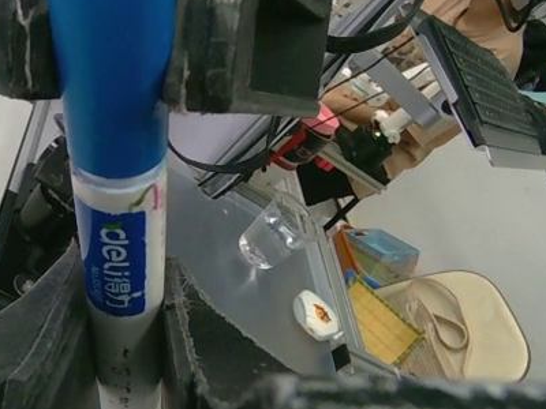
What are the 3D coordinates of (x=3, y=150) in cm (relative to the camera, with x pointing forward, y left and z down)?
(65.3, 31.8, -6.4)

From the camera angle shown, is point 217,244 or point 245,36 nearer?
point 245,36

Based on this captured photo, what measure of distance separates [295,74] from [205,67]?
65 mm

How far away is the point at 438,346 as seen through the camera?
5.030ft

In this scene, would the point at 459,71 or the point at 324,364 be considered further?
the point at 324,364

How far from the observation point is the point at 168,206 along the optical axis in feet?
2.702

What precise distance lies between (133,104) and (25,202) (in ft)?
1.813

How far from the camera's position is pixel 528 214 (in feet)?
9.067

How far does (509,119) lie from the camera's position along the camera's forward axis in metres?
0.766

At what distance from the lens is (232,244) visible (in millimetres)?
879

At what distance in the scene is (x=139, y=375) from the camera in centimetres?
11.6

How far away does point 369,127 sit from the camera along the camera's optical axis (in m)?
1.593

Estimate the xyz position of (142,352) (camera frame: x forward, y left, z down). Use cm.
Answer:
(11.1, 2.5, 2.8)

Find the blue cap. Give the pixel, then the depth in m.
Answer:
(112, 38), 0.065 m

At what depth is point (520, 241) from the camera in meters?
2.731

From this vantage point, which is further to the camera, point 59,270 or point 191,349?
point 59,270

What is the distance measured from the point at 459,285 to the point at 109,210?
1.696m

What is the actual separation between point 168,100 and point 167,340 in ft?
0.120
